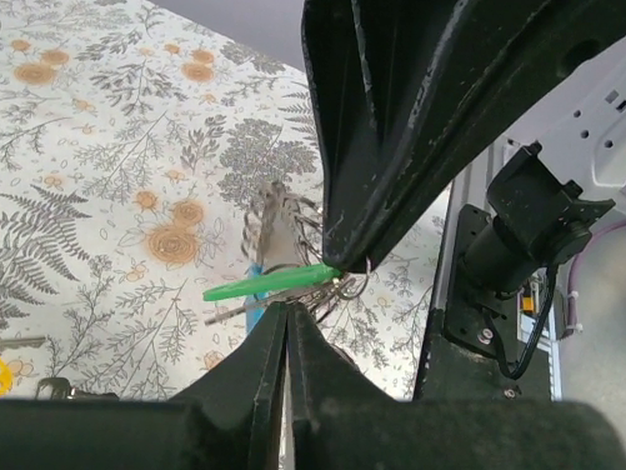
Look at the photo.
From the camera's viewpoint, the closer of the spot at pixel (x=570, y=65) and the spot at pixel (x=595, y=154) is the spot at pixel (x=570, y=65).
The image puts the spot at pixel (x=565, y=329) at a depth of 498 millimetres.
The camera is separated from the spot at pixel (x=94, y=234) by 399 millimetres.
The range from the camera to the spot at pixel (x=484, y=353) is 439 millimetres.
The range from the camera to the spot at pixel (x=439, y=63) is 106 millimetres.
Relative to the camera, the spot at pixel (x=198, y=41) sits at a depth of 653 millimetres.
